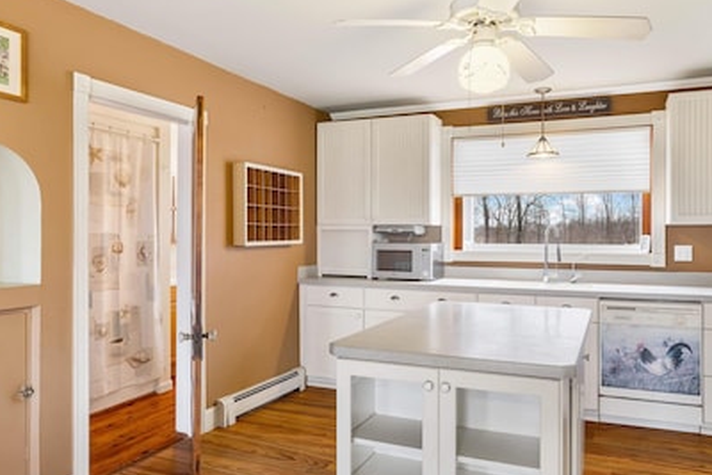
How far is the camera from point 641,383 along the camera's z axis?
138 inches

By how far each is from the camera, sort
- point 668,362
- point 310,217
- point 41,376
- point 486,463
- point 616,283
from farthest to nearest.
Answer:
point 310,217 → point 616,283 → point 668,362 → point 41,376 → point 486,463

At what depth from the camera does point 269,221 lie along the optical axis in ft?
13.8

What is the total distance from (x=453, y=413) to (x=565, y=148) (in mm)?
3129

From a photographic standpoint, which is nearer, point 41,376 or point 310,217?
point 41,376

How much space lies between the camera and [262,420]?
3.82 m

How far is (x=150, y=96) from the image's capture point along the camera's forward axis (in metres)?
3.18

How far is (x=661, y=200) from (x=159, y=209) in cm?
402

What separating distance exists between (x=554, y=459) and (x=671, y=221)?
2.79m

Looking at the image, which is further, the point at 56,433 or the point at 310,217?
the point at 310,217

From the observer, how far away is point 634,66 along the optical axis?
3.52 metres

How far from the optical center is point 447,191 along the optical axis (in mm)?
4689

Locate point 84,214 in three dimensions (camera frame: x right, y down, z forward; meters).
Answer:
(-1.36, -0.12, 2.83)

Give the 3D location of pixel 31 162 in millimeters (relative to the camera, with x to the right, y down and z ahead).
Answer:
(-1481, -342, 2594)

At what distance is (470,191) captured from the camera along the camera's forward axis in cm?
462

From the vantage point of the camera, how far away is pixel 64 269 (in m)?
2.73

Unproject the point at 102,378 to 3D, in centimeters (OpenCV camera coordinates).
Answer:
(-188, 105, 417)

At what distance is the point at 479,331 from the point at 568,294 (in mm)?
1795

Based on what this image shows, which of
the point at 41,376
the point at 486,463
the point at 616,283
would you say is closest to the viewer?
the point at 486,463

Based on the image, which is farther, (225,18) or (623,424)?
(623,424)

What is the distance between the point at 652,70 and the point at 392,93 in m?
1.90

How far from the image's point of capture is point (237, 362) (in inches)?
154

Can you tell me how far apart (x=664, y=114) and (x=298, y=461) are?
353cm
